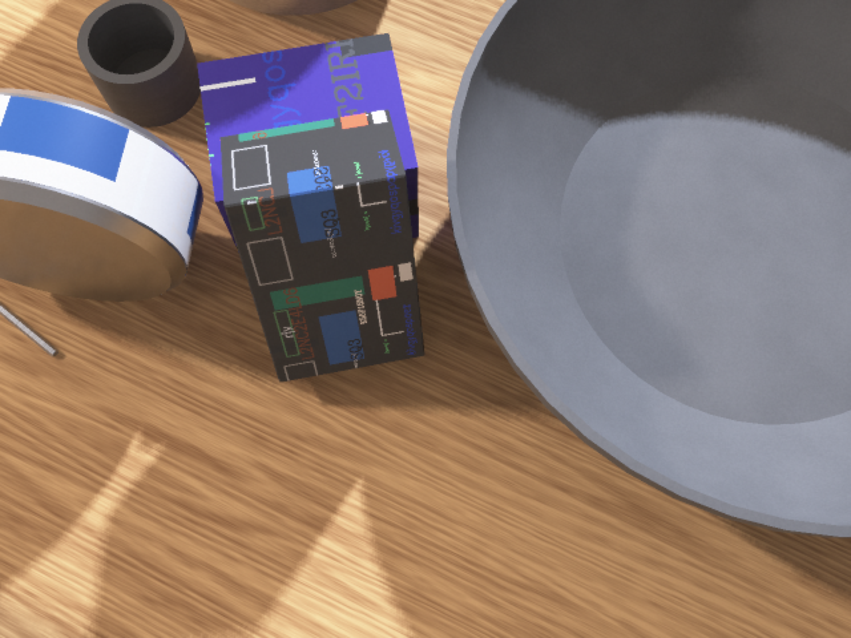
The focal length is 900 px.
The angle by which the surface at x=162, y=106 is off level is 89°.
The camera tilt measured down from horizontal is 70°.
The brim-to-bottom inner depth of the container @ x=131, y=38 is 1.0 inches.
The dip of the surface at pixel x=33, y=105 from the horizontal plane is 8°.
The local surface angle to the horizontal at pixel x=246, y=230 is 69°.
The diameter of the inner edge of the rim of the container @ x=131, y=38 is 1.2 inches.
